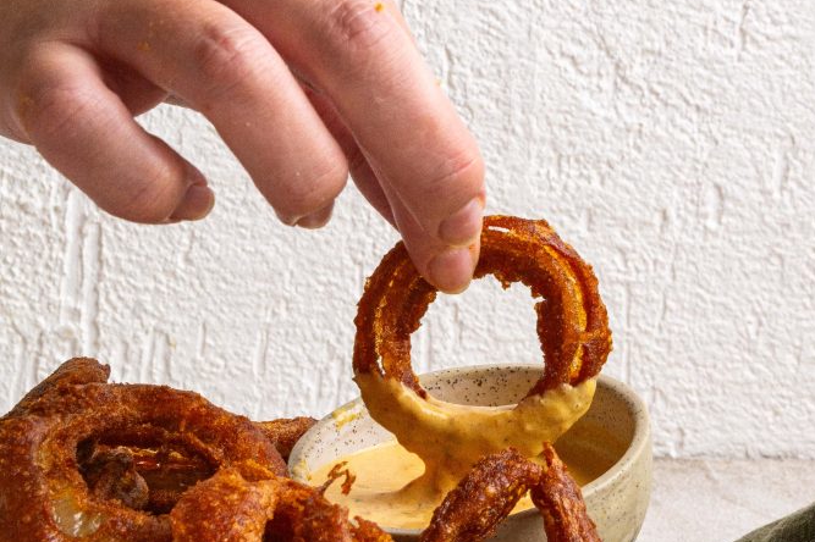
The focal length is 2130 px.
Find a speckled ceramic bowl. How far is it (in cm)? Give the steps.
Position in the image: (524, 527)
Opposite edges: (304, 435), (646, 504)
Size in the image = √((646 - 304)² + (504 - 435)²) = 349 px
Real size ≈ 11.1 cm
Depth = focal length · real size / size in the image = 2130 · 11.1 / 349 = 67.7 cm
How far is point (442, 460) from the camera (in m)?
0.696
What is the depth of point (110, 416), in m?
0.633
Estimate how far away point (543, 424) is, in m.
0.679
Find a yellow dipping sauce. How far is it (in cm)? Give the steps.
Position in the image: (423, 490)
Opposite edges: (315, 485), (623, 440)
Size in the image = √((623 - 315)² + (485 - 440)²) = 311 px
Real size ≈ 10.4 cm
Depth = focal length · real size / size in the image = 2130 · 10.4 / 311 = 71.2 cm
